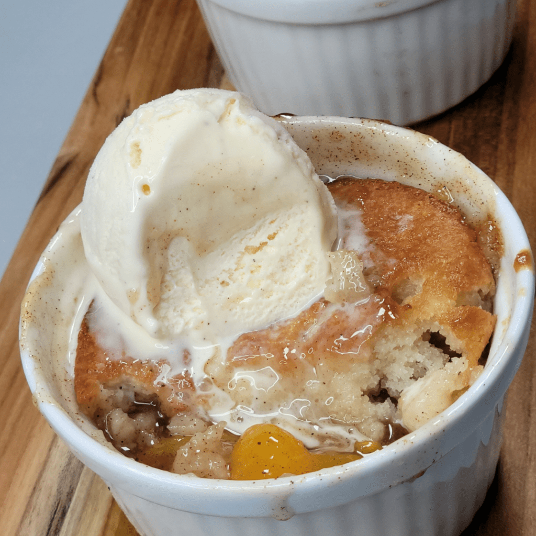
- the point at (361,416) distance from lens: 0.19 meters
- measured distance the scoop of vanilla ice cream at (205,218) to the peach cobbler at (315,354): 0.03 meters
- the point at (361,416) ↔ the point at (67,252) distance: 0.07 meters
